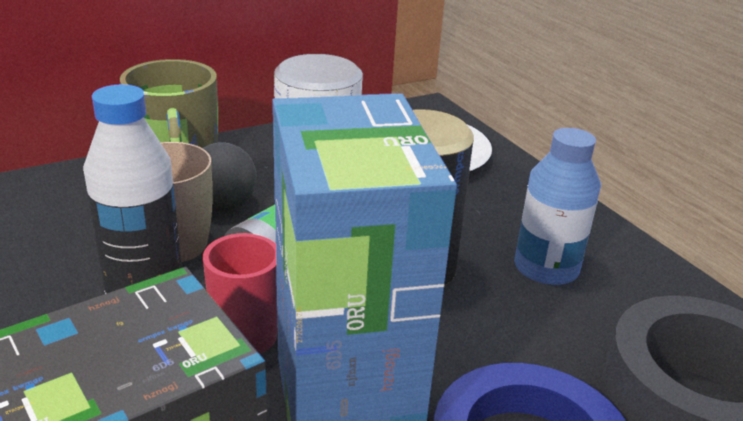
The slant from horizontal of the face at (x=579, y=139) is 0°.
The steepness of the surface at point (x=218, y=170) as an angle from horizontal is 50°.
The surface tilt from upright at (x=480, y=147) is 54°.
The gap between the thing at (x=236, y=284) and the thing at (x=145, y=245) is 1.3 in.
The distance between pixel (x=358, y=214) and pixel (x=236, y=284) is 6.2 in.
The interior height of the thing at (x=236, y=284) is 2.5 in.
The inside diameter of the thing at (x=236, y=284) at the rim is 1.6 in.
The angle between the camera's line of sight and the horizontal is 32°.
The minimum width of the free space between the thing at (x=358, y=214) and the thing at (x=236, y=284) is 0.3 in.
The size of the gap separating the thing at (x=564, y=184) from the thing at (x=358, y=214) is 5.6 in.
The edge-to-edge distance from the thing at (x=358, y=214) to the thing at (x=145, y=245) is 3.5 in.
